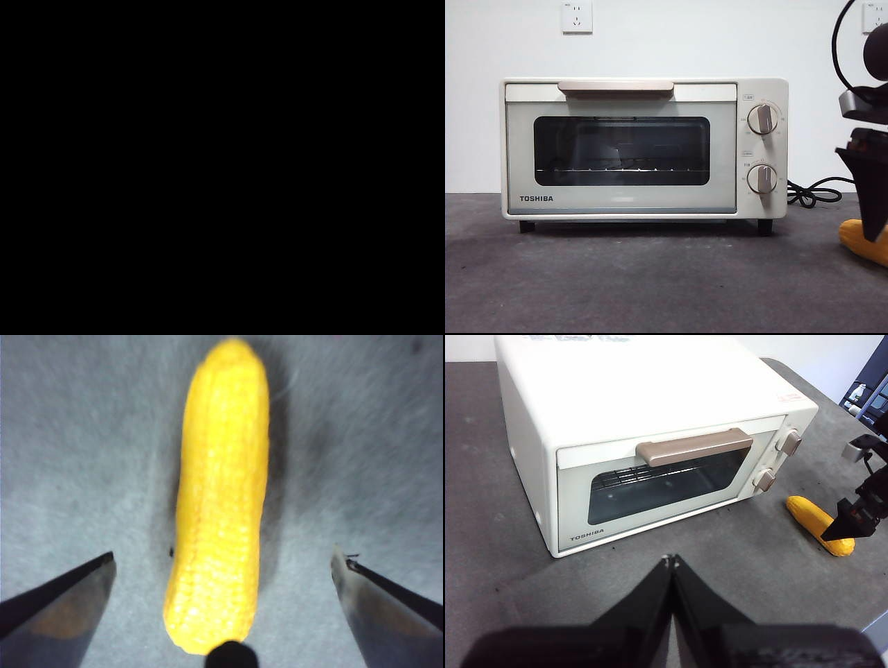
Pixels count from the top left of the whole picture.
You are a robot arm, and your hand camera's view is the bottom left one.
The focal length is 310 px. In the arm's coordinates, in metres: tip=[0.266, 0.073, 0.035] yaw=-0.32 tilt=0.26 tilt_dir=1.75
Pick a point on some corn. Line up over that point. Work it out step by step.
Corn: at (218, 508)
Spot straight below the gripper: (226, 560)
Error right in the image: about -0.003 m
Error up in the image: about 0.023 m
Image right, in the arm's axes = (cos(yaw), sin(yaw)) = (cos(-0.32), sin(-0.32)) = (0.949, -0.315)
Image up, in the arm's axes = (-sin(yaw), cos(yaw)) = (0.315, 0.949)
Move = error right * image right + error up * image up = -0.003 * (0.949, -0.315) + 0.023 * (0.315, 0.949) = (0.004, 0.023) m
New position = tip + move = (0.266, 0.073) + (0.004, 0.023) = (0.270, 0.096) m
Distance to move = sqrt(0.004^2 + 0.023^2) = 0.023 m
Lined up before the move (within 0.02 m)? 0.023 >= 0.02, so no
